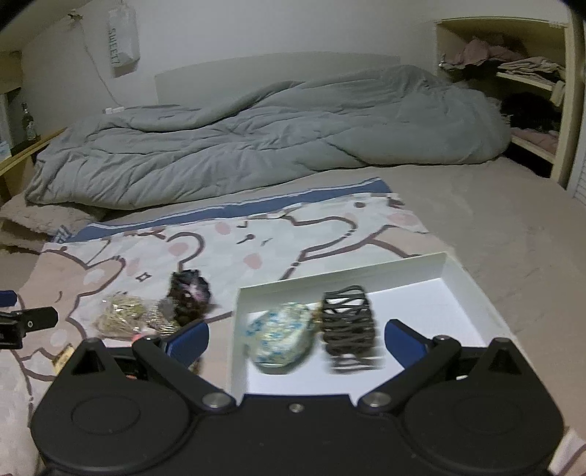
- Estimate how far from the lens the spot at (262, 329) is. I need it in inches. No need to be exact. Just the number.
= 13
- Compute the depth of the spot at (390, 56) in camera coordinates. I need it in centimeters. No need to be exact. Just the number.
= 103
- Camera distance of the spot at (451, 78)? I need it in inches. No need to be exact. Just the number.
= 42
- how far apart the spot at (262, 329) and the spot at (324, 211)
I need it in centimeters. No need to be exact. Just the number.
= 32
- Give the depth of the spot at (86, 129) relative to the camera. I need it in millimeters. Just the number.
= 743
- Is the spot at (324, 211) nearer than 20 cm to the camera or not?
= No.
